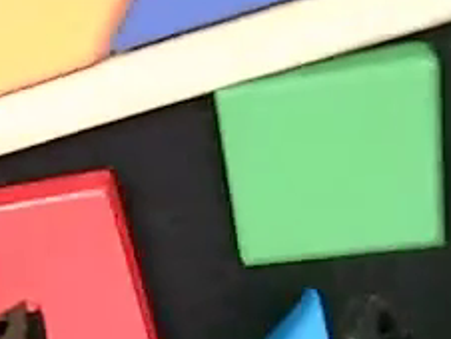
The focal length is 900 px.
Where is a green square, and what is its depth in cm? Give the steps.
Location: (334, 140)
Edges: (226, 165), (439, 142)
Size in pixels = √((439 - 226)² + (165 - 142)²) = 214 px
Real size ≈ 3.9 cm
Distance from the camera = focal length × real size / size in pixels = 900 × 3.9 / 214 = 16.4 cm
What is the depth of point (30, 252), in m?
0.18
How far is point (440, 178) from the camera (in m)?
0.17
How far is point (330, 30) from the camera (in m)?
0.16
